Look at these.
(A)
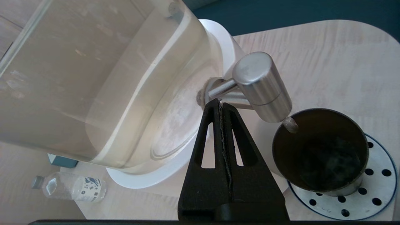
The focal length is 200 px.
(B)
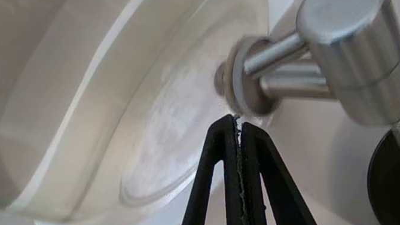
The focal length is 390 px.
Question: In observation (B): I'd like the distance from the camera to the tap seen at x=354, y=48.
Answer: 10.3 cm

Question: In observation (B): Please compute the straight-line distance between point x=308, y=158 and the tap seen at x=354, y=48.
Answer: 9.7 cm

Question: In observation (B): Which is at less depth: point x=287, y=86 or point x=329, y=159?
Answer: point x=287, y=86

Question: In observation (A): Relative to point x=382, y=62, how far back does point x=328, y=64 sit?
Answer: 5.2 cm

